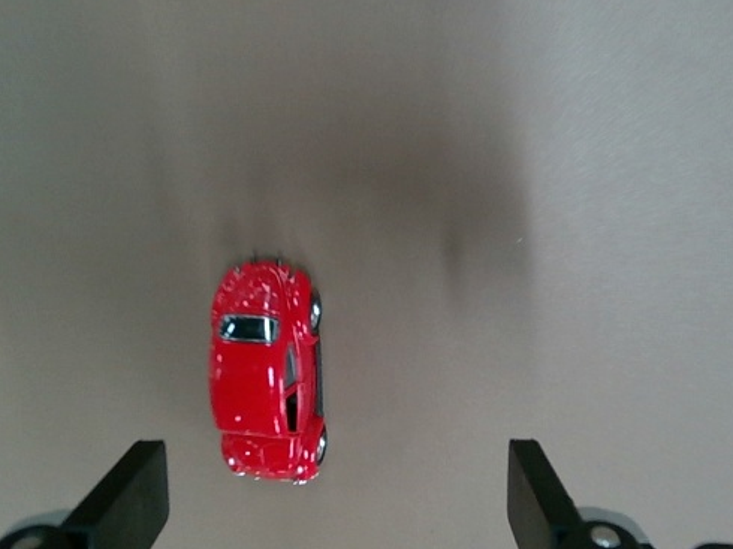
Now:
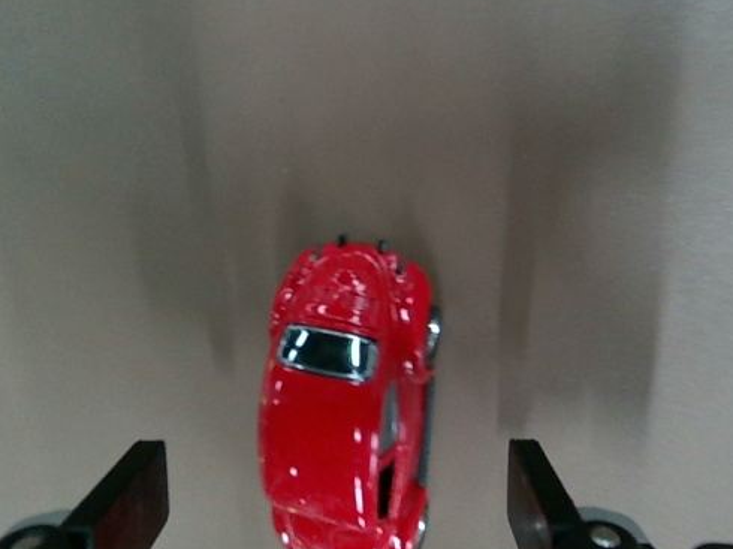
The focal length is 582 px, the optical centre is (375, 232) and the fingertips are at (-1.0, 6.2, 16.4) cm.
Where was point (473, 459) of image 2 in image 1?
[352, 392]
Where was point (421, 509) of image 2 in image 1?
[320, 429]
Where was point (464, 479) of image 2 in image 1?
[348, 407]
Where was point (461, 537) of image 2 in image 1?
[351, 451]
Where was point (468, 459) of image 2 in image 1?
[349, 393]
